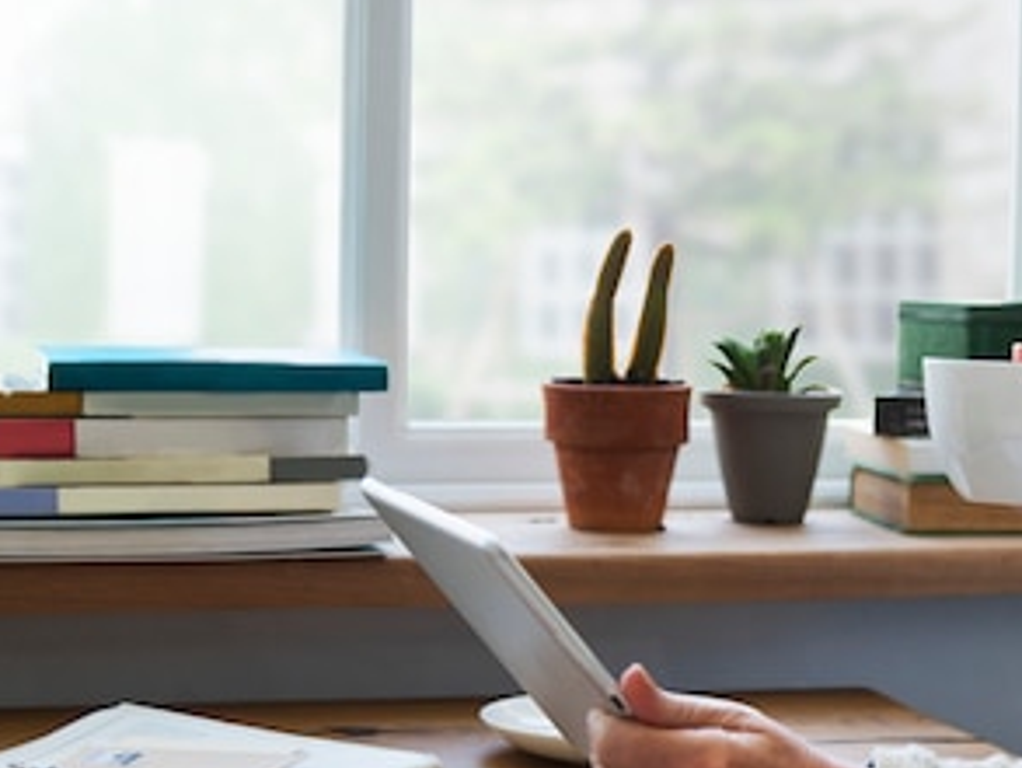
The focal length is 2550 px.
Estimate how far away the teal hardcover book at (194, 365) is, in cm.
192.7
